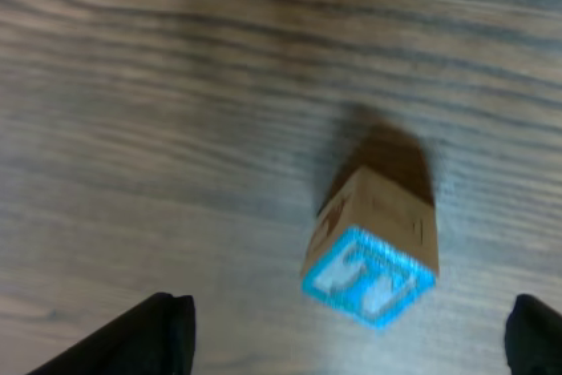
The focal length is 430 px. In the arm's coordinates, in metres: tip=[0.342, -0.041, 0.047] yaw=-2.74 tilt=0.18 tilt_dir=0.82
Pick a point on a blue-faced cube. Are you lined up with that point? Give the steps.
Blue-faced cube: pixel (372, 255)
Going straight down, the gripper lands at: (344, 251)
Error right in the picture: about 0.008 m
Error up in the picture: about -0.001 m
Picture right, in the arm's axes = (cos(yaw), sin(yaw)) = (cos(-2.74), sin(-2.74)) = (-0.920, -0.391)
Picture up, in the arm's axes = (-sin(yaw), cos(yaw)) = (0.391, -0.920)
Move = error right * picture right + error up * picture up = 0.008 * (-0.920, -0.391) + (-0.001) * (0.391, -0.920) = (-0.008, -0.002) m
New position = tip + move = (0.342, -0.041) + (-0.008, -0.002) = (0.334, -0.043) m
Length of the move = sqrt((-0.008)^2 + (-0.002)^2) = 0.008 m
Lined up (within 0.02 m)? 0.008 < 0.02, so yes
